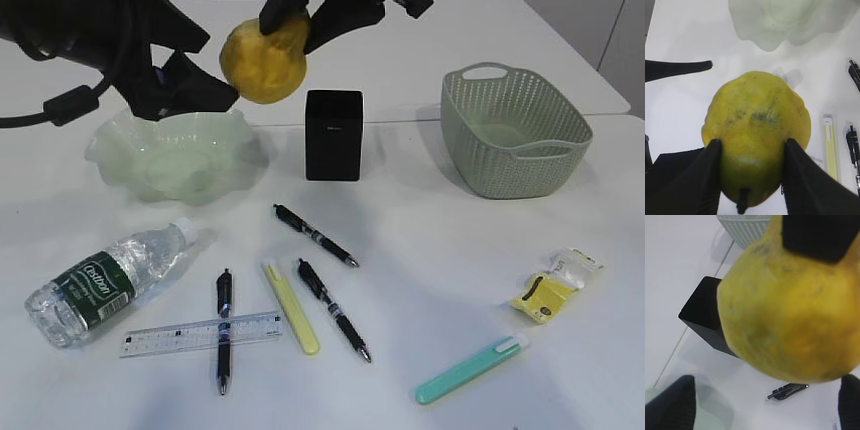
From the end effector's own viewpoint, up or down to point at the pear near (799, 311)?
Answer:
Up.
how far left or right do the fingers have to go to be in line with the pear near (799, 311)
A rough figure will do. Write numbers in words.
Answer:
One centimetre right.
